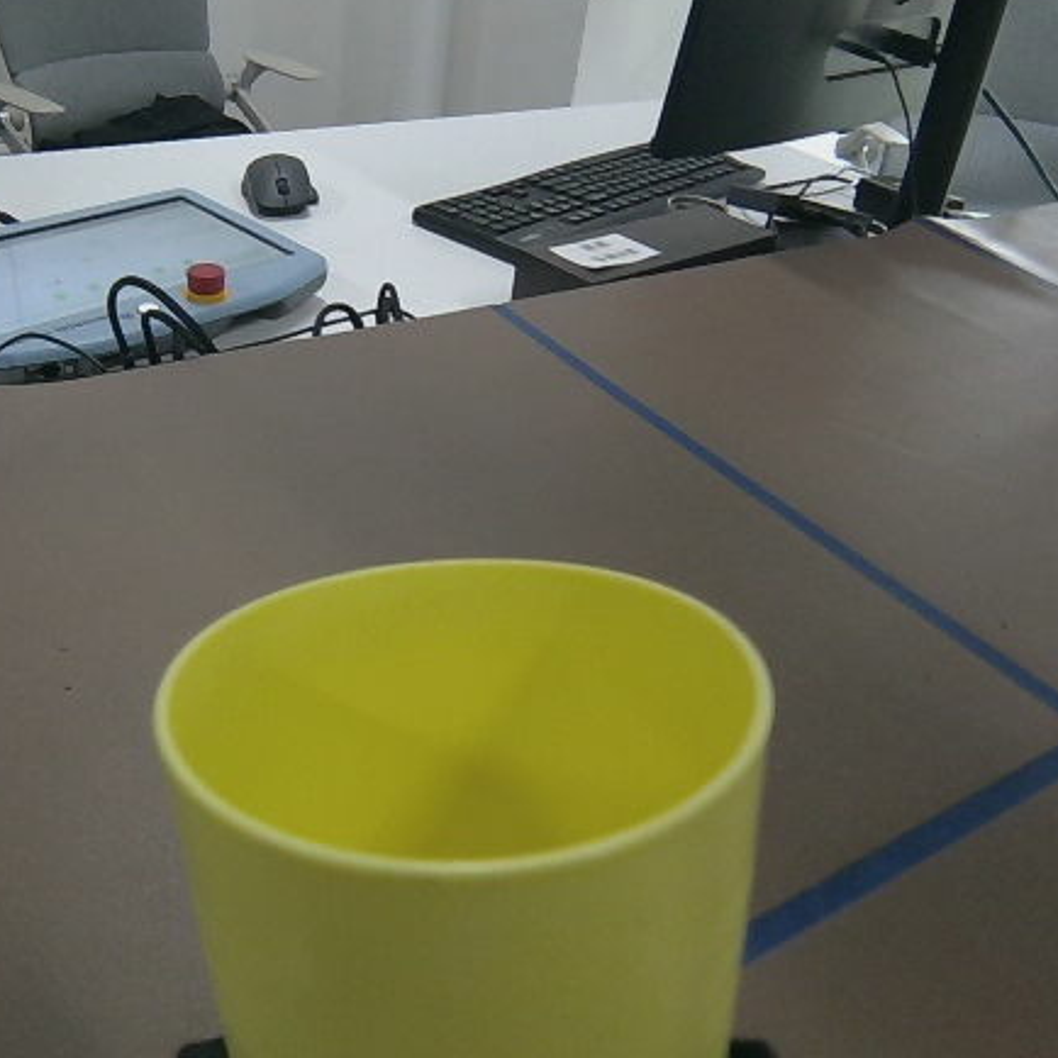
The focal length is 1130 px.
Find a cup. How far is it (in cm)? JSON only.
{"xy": [469, 783], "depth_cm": 16.6}
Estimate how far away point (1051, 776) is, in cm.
39.5
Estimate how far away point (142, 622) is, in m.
0.424
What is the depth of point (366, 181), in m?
1.150
